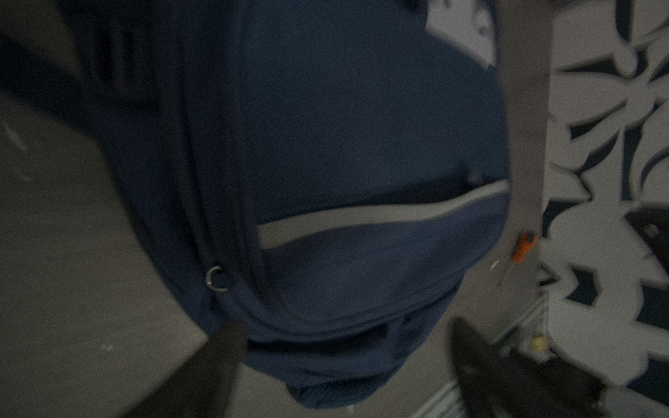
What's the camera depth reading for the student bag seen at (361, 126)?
roughly 12.4 cm
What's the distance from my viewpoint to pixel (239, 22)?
roughly 9.1 cm
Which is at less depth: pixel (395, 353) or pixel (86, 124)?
pixel (86, 124)
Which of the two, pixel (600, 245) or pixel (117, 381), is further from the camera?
pixel (600, 245)
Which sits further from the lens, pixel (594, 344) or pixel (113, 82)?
pixel (594, 344)
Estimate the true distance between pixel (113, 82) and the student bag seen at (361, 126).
roughly 12.0 cm
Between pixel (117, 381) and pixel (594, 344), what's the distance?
roughly 96.3 cm
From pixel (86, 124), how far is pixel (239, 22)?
roughly 11.8 cm
